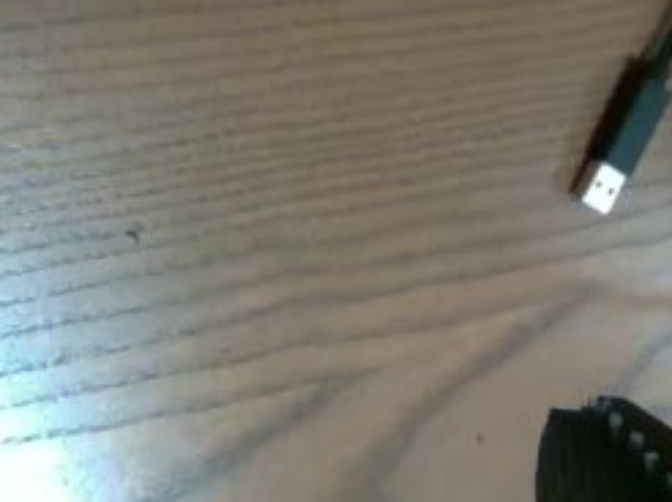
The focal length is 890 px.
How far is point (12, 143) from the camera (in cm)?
17.4
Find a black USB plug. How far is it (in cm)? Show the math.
Pixel: (637, 105)
Edges: (585, 207), (655, 68)
Size in the image = √((655 − 585)² + (207 − 68)²) = 156 px
True size ≈ 4.4 cm
Depth = focal length × true size ÷ size in the image = 890 × 4.4 ÷ 156 = 25.1 cm
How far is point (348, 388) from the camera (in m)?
0.23
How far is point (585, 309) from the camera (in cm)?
26.9
